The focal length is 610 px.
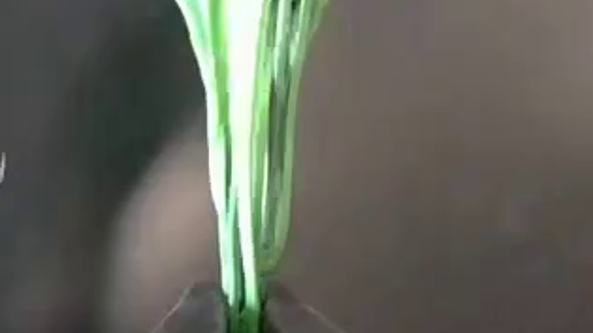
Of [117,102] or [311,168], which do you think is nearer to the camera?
[117,102]

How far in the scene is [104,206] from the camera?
0.513 feet

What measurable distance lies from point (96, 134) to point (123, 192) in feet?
0.057

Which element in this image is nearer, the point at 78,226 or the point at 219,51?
the point at 219,51

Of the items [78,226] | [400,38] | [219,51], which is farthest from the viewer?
[400,38]

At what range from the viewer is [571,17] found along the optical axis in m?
0.262

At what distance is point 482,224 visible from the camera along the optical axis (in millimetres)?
217

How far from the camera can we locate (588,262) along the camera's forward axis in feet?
0.772

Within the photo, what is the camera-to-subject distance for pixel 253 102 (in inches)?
3.77

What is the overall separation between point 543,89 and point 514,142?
27 millimetres

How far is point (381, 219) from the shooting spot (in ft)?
0.649

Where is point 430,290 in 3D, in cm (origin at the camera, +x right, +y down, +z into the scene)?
(4.1, 3.9, 20.0)

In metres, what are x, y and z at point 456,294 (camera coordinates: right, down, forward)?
(0.050, 0.041, 0.205)

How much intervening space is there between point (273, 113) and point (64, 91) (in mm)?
85

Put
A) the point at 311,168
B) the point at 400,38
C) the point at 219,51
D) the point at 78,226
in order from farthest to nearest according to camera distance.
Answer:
the point at 400,38, the point at 311,168, the point at 78,226, the point at 219,51

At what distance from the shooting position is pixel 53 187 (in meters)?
0.151

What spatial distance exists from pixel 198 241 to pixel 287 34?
0.279ft

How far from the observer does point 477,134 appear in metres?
0.225

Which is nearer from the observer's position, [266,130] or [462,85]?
[266,130]

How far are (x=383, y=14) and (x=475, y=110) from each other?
4.7 centimetres

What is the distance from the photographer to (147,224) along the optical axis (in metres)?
0.161

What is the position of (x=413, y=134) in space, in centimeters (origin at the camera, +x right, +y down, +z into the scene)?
(3.7, -1.0, 21.2)
